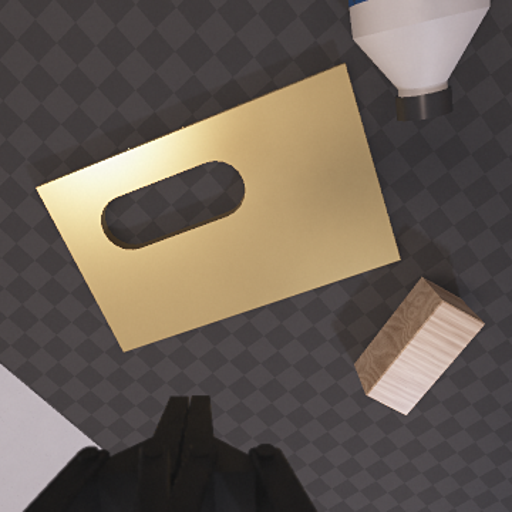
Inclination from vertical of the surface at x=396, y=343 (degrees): 1
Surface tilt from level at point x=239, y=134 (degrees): 0
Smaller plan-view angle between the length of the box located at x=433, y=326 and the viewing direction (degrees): 35
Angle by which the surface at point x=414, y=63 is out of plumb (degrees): 48
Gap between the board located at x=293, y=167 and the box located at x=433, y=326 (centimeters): 3
